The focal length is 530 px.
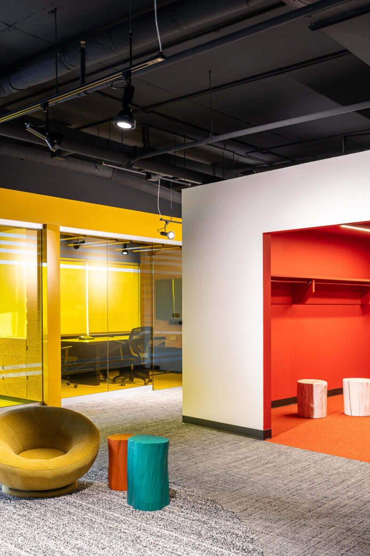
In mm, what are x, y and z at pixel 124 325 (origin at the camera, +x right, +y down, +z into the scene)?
(-1139, 888, 9873)

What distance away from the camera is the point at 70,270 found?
889 centimetres

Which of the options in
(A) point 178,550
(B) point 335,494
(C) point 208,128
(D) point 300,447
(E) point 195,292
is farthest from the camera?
(C) point 208,128

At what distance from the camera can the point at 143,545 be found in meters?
3.57

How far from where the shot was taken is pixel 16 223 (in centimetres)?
792

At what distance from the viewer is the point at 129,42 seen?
5012mm

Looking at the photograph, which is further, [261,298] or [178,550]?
[261,298]

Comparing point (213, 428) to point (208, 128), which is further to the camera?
point (208, 128)

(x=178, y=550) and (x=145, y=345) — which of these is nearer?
(x=178, y=550)

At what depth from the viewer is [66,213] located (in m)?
8.53

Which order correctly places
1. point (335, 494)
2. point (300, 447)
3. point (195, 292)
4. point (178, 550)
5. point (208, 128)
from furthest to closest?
1. point (208, 128)
2. point (195, 292)
3. point (300, 447)
4. point (335, 494)
5. point (178, 550)

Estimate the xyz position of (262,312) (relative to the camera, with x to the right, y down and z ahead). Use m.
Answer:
(0.95, 0.42, 6.43)

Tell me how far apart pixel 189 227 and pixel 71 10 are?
308 cm

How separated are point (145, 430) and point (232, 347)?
1.54 meters

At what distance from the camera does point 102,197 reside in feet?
38.0

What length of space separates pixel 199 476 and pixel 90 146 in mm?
5064

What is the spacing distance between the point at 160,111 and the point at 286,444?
17.6ft

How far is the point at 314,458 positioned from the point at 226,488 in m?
1.35

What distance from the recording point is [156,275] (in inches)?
411

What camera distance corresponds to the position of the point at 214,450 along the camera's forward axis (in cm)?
591

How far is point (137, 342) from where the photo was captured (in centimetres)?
1014

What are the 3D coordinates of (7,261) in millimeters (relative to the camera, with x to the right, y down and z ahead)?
(-2645, -250, 7867)

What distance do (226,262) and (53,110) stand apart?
149 inches
